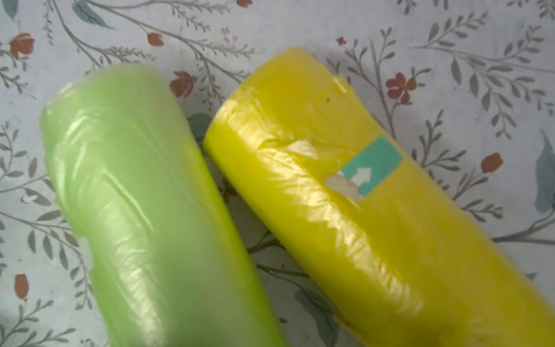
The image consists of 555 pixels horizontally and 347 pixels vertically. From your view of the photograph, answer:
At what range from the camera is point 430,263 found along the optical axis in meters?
0.104

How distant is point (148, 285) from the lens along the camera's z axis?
9.4cm

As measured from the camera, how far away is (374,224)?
0.347 ft

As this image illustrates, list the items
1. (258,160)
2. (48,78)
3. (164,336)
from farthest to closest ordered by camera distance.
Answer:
(48,78) > (258,160) > (164,336)

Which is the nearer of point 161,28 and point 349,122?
point 349,122

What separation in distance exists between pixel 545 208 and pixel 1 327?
0.230m

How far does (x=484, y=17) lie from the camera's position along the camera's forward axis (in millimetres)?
181

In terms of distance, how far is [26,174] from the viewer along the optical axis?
14.2 cm

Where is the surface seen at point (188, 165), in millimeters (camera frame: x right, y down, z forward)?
(-29, -2, 109)

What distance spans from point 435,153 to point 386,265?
0.076m

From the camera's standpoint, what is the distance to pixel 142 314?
0.304 feet

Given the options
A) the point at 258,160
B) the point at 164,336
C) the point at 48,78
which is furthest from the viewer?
the point at 48,78

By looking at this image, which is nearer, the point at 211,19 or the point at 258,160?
the point at 258,160

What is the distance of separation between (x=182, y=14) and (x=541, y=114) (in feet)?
0.542

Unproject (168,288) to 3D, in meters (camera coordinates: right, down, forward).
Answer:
(-0.031, 0.030, 0.094)

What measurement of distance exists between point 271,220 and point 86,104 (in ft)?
0.225

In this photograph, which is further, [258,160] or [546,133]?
[546,133]

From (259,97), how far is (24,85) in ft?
0.384

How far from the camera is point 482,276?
105mm

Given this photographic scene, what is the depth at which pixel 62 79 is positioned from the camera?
0.506ft

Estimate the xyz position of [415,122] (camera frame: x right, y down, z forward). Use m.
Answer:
(0.059, -0.020, 0.165)

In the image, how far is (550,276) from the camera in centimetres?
15.5

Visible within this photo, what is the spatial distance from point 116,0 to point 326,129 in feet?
0.407
